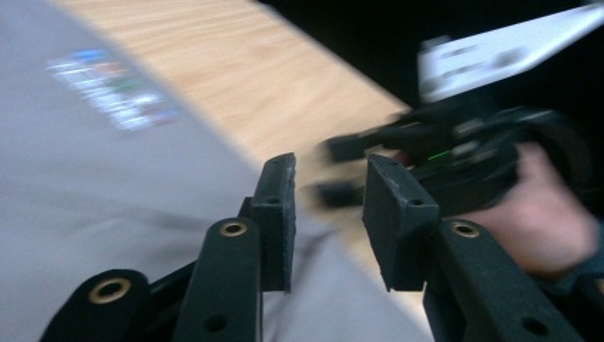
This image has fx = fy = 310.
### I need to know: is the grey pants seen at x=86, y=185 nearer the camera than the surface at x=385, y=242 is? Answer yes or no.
No.

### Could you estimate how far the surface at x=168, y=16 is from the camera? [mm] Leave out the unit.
354

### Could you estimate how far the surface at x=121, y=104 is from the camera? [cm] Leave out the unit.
25.3

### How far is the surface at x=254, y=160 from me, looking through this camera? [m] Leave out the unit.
0.258

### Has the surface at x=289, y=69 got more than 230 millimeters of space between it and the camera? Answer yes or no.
Yes.

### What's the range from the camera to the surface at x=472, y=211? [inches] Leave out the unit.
7.5

